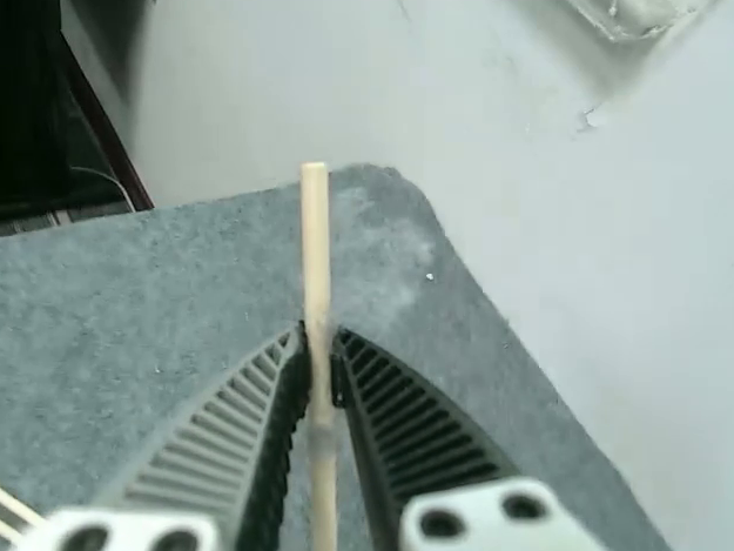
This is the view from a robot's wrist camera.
(1) Report the depth value at point (47, 465). [centimeters]
Solution: 34.6 cm
(2) What is the distance between point (31, 454) and point (241, 432), measured point to point? [centimeters]
Solution: 33.1 cm
(3) How far does the camera sit from point (74, 343)? [centimeters]
Solution: 38.6 cm
